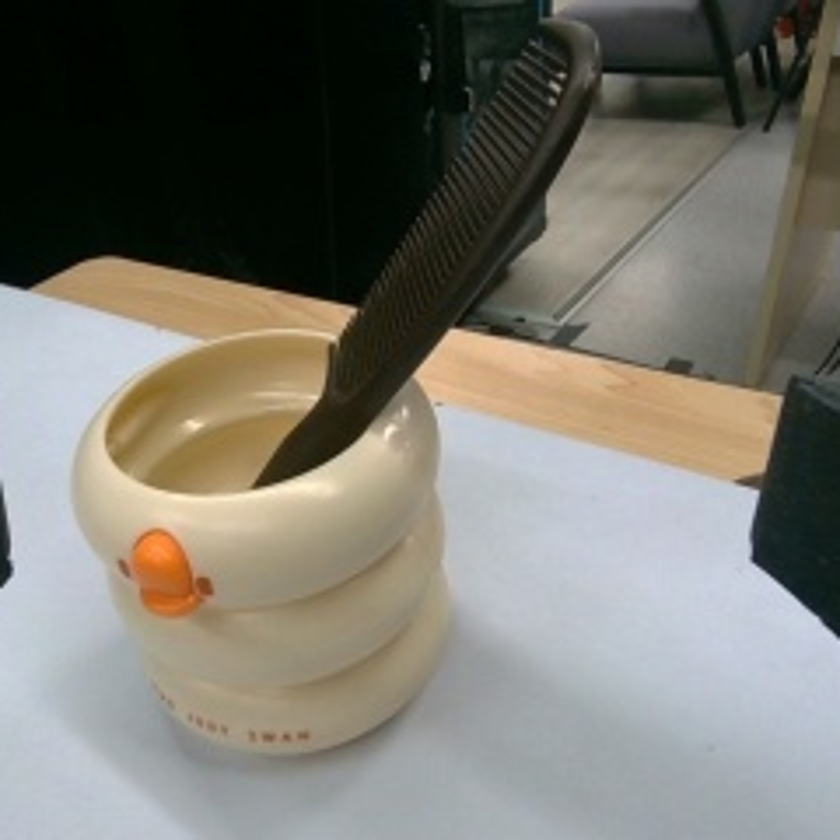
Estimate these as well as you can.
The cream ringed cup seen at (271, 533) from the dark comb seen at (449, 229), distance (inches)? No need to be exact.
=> The 3D distance between the cream ringed cup seen at (271, 533) and the dark comb seen at (449, 229) comes to 3 in.
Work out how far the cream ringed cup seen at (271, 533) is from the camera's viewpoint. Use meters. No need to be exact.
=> The distance between the lens and the cream ringed cup seen at (271, 533) is 0.18 m.
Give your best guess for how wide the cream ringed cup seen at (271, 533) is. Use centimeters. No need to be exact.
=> The width of the cream ringed cup seen at (271, 533) is 9 cm.
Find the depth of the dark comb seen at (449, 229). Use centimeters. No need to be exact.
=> From where the picture was taken, the dark comb seen at (449, 229) is about 18 cm away.
